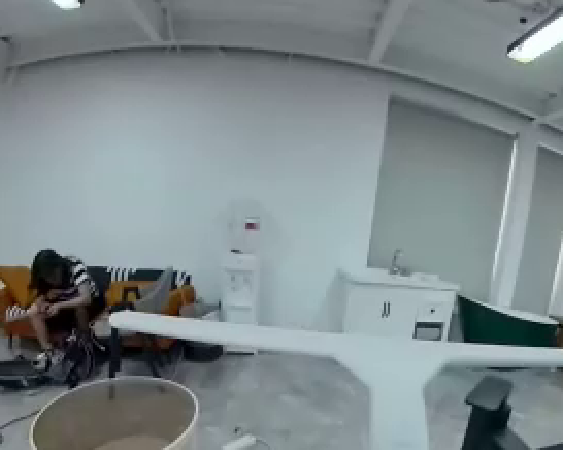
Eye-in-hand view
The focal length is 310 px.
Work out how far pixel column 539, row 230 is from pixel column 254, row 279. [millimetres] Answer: about 3222 millimetres
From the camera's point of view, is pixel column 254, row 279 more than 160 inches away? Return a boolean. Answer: false
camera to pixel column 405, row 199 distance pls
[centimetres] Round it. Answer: about 299 centimetres
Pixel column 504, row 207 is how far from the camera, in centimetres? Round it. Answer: about 295 centimetres
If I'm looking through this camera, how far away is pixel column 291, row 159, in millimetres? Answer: about 2969 millimetres
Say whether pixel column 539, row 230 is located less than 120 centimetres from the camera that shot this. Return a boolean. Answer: false
